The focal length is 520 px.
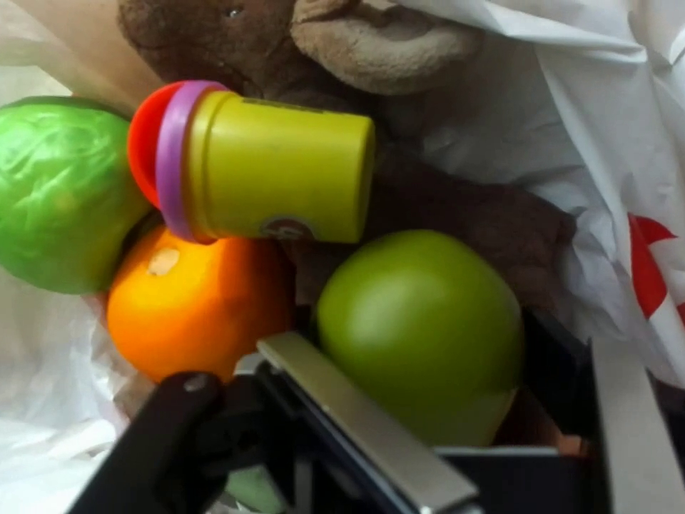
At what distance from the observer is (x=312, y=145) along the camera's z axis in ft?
0.449

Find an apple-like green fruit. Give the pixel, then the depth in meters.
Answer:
(419, 322), 0.134 meters

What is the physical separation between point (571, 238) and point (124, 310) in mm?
163

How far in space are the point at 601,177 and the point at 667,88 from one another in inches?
1.82

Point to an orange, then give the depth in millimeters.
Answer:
(198, 313), 187 millimeters

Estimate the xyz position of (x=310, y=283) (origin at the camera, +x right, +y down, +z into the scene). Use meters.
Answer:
(-0.012, 0.009, 0.189)

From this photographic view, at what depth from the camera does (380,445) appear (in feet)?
0.278

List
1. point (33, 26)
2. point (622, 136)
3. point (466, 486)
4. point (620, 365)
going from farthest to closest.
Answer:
point (33, 26) → point (622, 136) → point (620, 365) → point (466, 486)

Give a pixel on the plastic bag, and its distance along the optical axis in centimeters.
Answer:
[647,143], 15.3 centimeters

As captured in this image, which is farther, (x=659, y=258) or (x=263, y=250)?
(x=263, y=250)

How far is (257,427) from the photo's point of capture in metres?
0.112

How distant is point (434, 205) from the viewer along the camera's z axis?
183 mm

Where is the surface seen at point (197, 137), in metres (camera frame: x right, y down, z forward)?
(-0.038, -0.032, 0.137)

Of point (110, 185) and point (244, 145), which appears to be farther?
point (110, 185)

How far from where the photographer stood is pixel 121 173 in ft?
0.621

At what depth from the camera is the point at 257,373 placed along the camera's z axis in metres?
0.118

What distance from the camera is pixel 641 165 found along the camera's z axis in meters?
0.156

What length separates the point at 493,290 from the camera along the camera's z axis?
0.146m

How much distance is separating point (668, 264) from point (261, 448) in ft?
0.446

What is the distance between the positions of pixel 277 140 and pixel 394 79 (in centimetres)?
4.4
